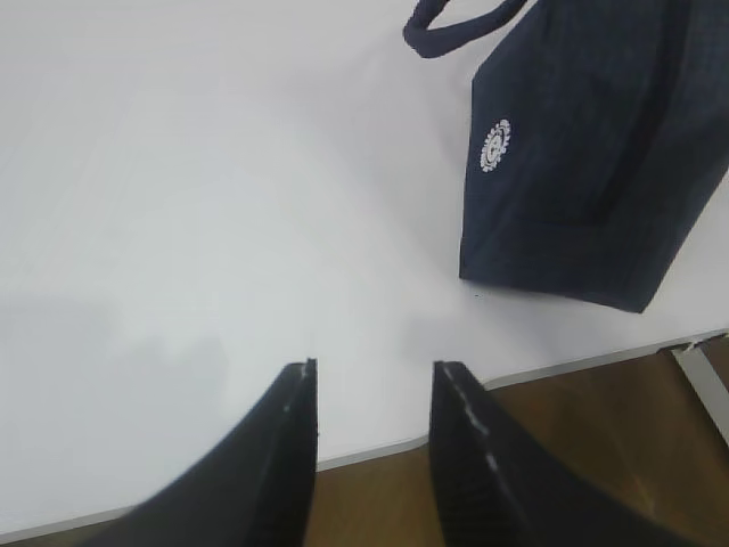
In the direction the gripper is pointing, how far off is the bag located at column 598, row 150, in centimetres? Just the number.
17.1

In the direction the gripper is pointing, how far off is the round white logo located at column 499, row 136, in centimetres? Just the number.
25.2

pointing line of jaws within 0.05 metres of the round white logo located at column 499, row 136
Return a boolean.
False

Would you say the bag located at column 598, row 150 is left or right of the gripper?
right

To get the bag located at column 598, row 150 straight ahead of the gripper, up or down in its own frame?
up

